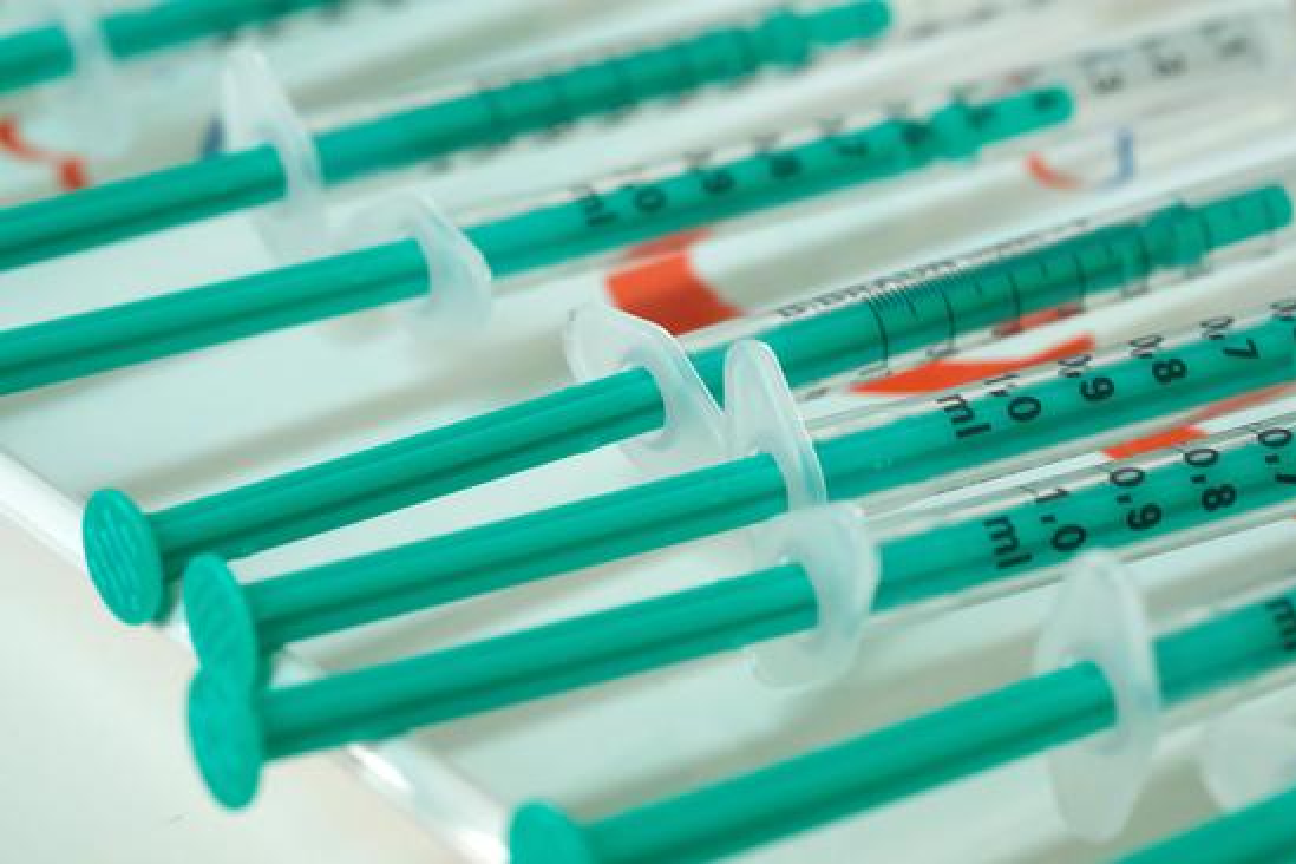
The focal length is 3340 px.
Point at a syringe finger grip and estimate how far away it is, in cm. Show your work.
Pixel: (1134, 685)
Endpoints: (1101, 553), (1105, 839)
Size in pixels = sqrt((1105 - 1101)^2 + (839 - 553)^2) = 286 px
Real size ≈ 1.7 cm
Depth = focal length * real size / size in pixels = 3340 * 1.7 / 286 = 19.9 cm
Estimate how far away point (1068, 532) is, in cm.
21.4
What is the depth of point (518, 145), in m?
0.272
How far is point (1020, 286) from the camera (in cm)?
24.4
